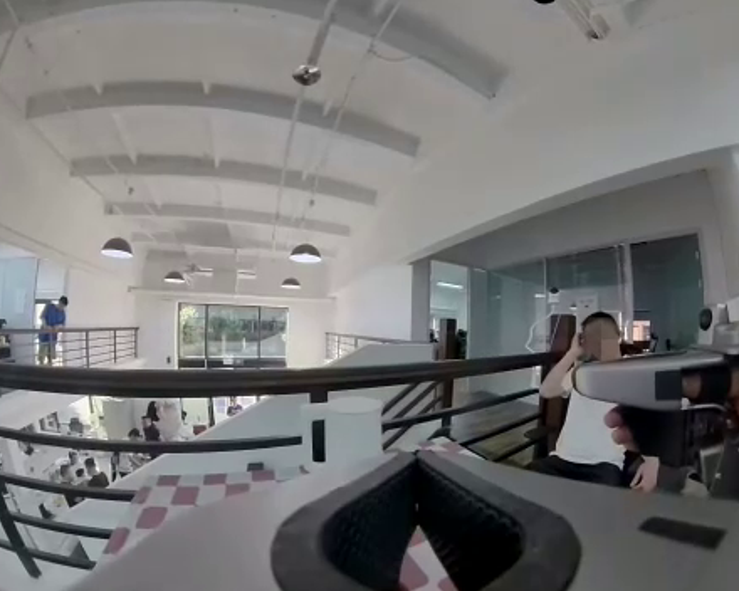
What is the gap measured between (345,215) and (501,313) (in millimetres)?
3823

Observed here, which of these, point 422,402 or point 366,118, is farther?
point 366,118

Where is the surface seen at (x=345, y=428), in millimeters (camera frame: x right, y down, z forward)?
(-62, 299, 527)

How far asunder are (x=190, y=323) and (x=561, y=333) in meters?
7.462

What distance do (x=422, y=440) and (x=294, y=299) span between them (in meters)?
5.031

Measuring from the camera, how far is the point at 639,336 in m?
1.951

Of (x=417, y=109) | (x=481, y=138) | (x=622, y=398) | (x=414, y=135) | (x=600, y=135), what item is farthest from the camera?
(x=414, y=135)

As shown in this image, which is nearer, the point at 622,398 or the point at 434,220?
the point at 622,398

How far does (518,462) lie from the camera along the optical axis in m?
1.812

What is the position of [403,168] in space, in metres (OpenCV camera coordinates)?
(0.506, -2.048, 3.878)

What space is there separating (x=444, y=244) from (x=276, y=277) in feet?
16.188

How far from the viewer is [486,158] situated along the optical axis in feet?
7.076

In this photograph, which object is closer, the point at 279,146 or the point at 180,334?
the point at 279,146

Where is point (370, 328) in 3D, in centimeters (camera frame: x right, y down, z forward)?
(1.0, 66.0, 509.1)

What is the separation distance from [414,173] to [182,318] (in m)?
6.369

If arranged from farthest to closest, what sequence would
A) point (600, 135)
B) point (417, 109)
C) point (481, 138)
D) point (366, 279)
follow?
point (366, 279), point (417, 109), point (481, 138), point (600, 135)

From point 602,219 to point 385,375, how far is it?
11.502 ft

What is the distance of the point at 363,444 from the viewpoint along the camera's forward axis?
0.531m

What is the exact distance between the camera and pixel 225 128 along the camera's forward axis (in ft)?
10.107

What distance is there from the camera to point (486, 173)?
84.28 inches

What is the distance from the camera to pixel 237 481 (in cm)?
56.0

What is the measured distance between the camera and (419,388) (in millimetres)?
2560

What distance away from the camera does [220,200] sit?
16.026ft
